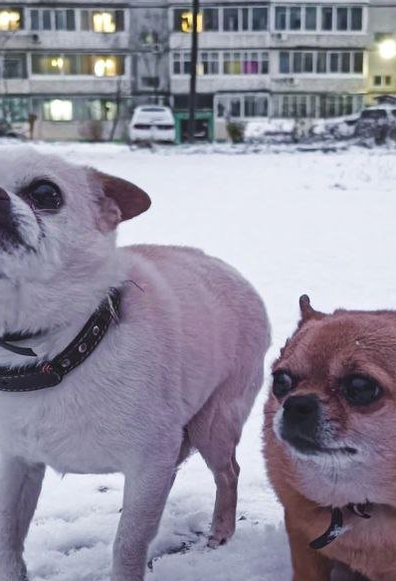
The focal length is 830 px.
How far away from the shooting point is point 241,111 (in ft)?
172

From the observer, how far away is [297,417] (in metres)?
2.24

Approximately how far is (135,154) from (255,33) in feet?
89.6

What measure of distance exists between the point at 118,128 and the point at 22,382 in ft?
163

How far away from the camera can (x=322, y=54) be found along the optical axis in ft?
170

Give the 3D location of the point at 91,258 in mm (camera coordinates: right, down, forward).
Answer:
(-339, -101, 2633)

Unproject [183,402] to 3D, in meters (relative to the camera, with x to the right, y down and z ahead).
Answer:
(-0.05, 0.38, 2.81)

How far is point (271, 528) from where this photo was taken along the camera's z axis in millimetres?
3283

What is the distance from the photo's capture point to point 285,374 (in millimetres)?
2412

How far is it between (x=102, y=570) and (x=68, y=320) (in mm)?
1027

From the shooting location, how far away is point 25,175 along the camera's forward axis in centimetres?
266

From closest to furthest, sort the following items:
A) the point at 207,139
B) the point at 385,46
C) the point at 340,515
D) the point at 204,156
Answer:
the point at 340,515
the point at 204,156
the point at 207,139
the point at 385,46

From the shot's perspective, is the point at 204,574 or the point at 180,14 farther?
the point at 180,14

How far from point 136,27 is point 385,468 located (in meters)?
52.9

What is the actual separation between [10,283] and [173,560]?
4.13 ft

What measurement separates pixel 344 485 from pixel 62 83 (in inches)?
2069

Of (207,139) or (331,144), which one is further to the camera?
(207,139)

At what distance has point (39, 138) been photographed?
49042mm

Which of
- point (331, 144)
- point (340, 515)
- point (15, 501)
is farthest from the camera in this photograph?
point (331, 144)

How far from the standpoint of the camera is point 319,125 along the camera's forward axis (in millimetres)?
41054

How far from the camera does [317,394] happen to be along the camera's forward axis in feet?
7.39

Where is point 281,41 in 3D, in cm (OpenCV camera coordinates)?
(510, -1528, 5147)

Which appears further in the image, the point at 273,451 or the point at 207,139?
the point at 207,139
